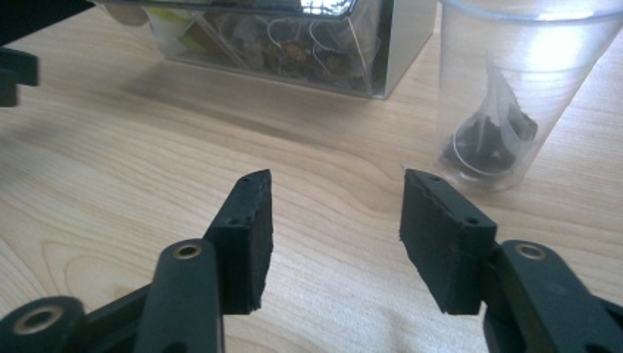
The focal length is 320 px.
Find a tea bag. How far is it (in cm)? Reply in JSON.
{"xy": [491, 138], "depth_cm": 14.7}
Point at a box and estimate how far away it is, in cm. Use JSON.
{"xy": [340, 46], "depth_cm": 20.1}
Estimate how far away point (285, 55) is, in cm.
23.7
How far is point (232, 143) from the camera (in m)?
0.233
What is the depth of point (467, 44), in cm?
12.5
